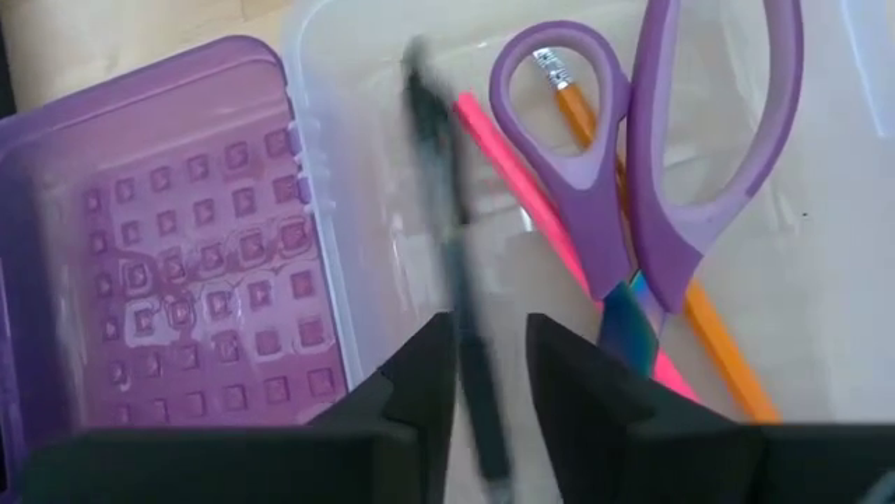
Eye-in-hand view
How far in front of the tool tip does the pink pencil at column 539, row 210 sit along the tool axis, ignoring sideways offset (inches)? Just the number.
1.2
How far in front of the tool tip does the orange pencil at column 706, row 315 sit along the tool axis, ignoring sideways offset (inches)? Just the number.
0.7
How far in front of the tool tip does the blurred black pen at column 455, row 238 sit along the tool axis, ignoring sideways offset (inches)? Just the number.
1.7
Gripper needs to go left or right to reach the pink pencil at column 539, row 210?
right
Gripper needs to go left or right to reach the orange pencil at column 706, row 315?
right
